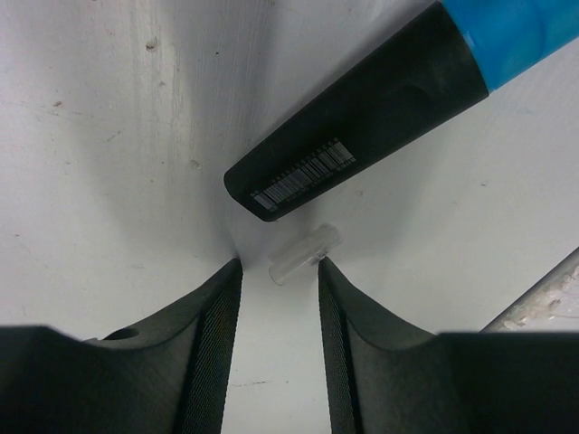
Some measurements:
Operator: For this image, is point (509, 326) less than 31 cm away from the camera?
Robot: Yes
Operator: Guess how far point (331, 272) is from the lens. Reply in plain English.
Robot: Approximately 11.9 cm.
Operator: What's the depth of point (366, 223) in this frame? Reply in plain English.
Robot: Point (366, 223) sits about 13.5 cm away.
